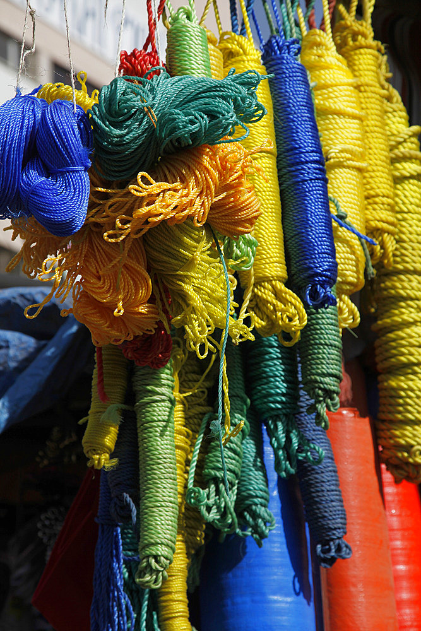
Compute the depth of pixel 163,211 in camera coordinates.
approximately 3.8 feet
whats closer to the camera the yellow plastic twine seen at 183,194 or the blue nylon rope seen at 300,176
the yellow plastic twine
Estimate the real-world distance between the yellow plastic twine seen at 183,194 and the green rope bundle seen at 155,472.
approximately 1.3 feet
